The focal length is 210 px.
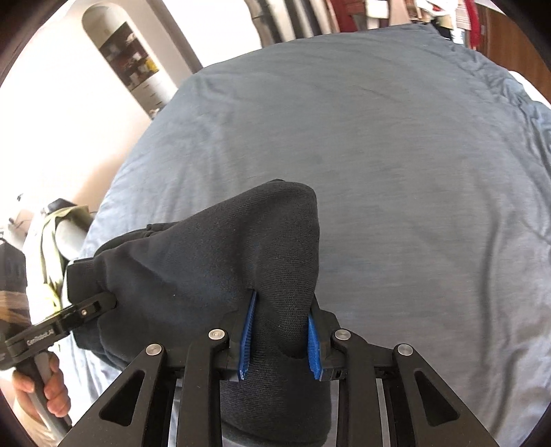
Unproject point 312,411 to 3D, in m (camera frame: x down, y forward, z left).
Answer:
(0.101, 0.091, -0.020)

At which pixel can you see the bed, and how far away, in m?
[413, 171], 0.242 m

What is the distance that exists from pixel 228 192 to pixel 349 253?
0.671ft

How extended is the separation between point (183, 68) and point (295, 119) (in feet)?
10.872

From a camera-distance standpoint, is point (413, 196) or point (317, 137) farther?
point (317, 137)

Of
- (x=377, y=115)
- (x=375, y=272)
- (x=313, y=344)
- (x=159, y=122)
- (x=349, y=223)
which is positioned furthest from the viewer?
(x=159, y=122)

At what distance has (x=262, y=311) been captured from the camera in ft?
0.348

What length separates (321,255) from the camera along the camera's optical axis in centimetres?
23.3

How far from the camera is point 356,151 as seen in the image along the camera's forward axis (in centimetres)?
28.6

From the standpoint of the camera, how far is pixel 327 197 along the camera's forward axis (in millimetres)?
264

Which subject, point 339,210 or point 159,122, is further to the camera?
point 159,122

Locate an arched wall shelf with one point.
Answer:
(127, 55)

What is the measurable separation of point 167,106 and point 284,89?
62.2 centimetres

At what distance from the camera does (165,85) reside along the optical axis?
2216mm

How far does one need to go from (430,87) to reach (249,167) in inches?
19.50

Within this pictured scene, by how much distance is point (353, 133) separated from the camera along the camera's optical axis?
0.304m

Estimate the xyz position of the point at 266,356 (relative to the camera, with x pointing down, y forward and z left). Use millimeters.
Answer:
(61, 97, 6)

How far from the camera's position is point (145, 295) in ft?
0.546

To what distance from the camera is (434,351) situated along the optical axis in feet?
0.482
